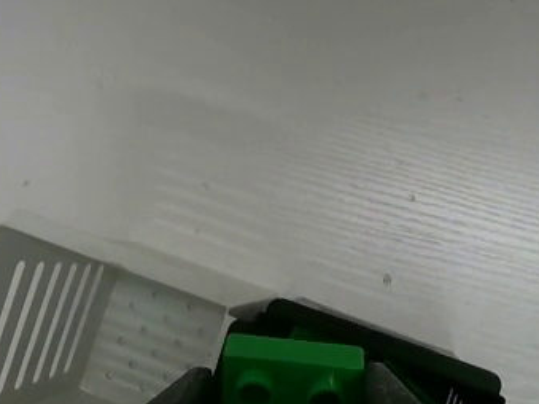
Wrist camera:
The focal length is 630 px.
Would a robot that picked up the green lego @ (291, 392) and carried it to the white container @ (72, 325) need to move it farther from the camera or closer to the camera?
Farther
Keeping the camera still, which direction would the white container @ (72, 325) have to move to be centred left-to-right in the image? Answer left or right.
Right
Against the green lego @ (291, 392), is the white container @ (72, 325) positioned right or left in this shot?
Left
